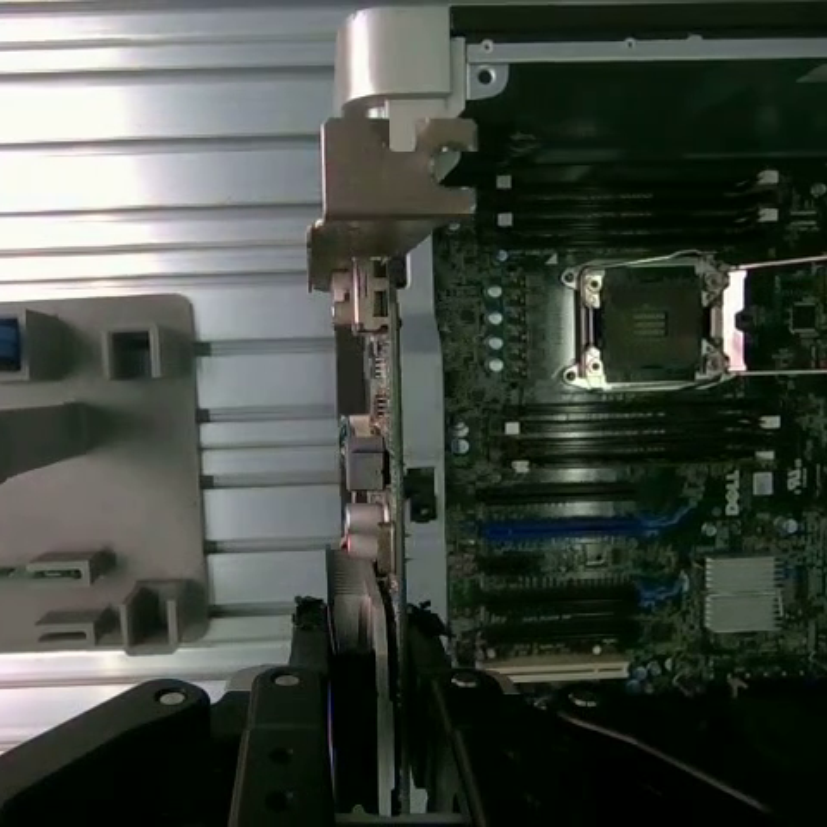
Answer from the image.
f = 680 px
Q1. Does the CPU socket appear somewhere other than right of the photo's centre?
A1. no

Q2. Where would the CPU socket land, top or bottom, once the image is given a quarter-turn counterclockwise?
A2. top

